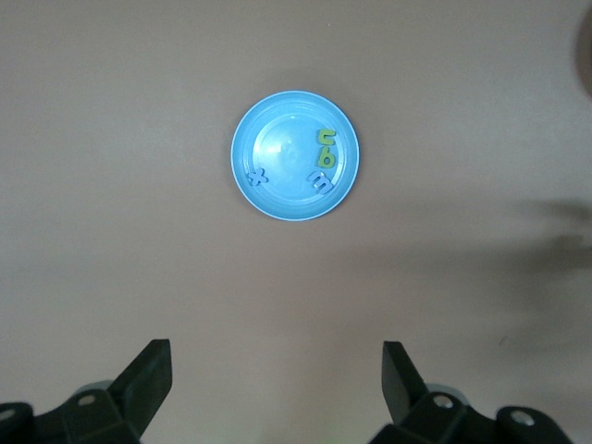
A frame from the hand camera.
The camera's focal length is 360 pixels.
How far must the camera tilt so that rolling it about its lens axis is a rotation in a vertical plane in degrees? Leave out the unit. 80
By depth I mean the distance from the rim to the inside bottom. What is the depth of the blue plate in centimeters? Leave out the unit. 1.9
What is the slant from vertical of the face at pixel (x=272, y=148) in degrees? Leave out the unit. 88
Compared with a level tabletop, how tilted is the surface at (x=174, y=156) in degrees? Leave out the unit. 0
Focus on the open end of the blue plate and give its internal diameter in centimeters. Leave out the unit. 18.9
